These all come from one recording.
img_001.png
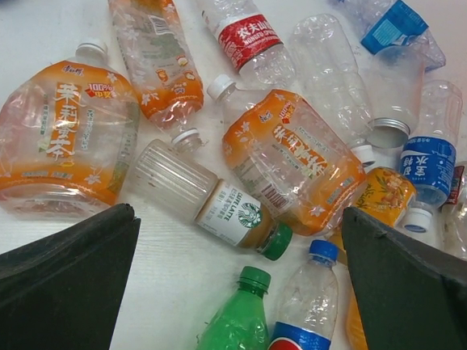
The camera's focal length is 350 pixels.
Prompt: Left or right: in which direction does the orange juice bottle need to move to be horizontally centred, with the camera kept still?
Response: right

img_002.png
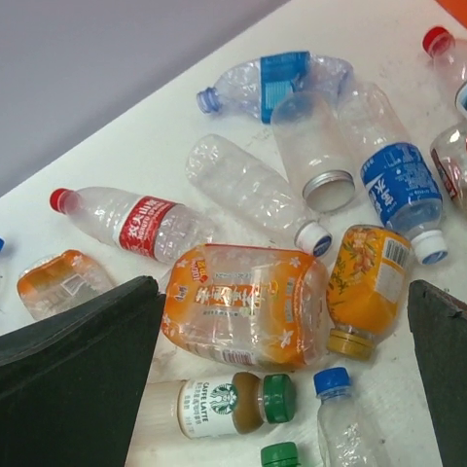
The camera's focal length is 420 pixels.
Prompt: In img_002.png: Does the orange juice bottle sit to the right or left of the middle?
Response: right

